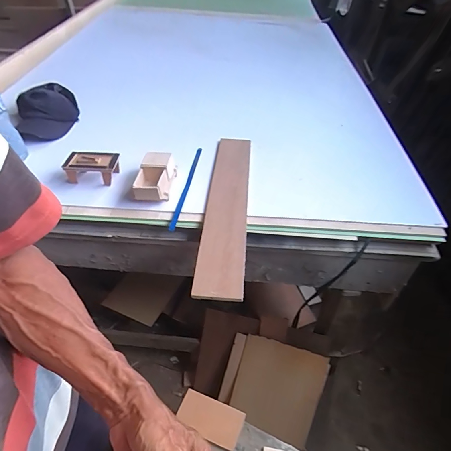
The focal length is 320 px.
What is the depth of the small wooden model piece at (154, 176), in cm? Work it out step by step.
Edges: (154, 152), (154, 201)
Real span ≈ 10.9 cm
Span in pixels = 201 − 152 = 49 px
Distance = focal length × real span ÷ span in pixels = 320 × 10.9 ÷ 49 = 71.2 cm
